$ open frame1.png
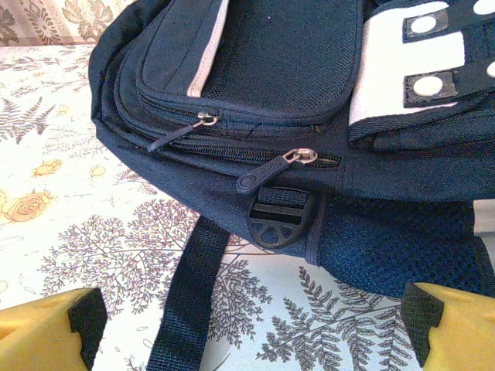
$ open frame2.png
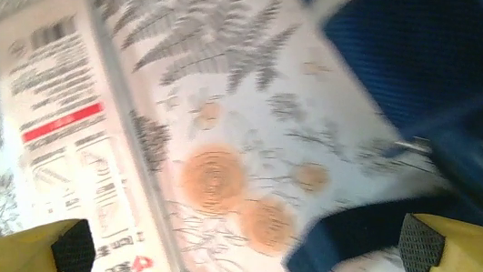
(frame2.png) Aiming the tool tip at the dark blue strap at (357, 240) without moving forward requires 5.7 cm right and 6.5 cm down.
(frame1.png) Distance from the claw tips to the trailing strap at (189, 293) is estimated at 8.2 cm.
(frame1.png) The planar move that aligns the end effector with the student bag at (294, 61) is 2.9 cm right and 6.1 cm up.
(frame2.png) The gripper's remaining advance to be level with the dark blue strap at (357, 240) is 5.9 cm.
